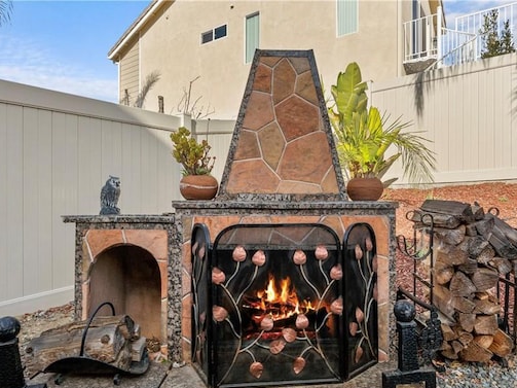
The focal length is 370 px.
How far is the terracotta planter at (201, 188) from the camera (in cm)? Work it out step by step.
Edges: (179, 186), (218, 186)
Actual span ≈ 25.2 cm
Apparent span = 218 - 179 = 39 px
Depth = focal length × actual span / apparent span = 370 × 25.2 / 39 = 239.1 cm
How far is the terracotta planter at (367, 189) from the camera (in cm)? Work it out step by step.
Edges: (346, 189), (383, 189)
Actual span ≈ 25.1 cm
Apparent span = 383 - 346 = 37 px
Depth = focal length × actual span / apparent span = 370 × 25.1 / 37 = 251.0 cm
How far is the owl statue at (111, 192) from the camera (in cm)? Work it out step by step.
Edges: (110, 175), (109, 215)
Actual span ≈ 29.2 cm
Apparent span = √((110 - 109)² + (215 - 175)²) = 40 px
Depth = focal length × actual span / apparent span = 370 × 29.2 / 40 = 270.1 cm
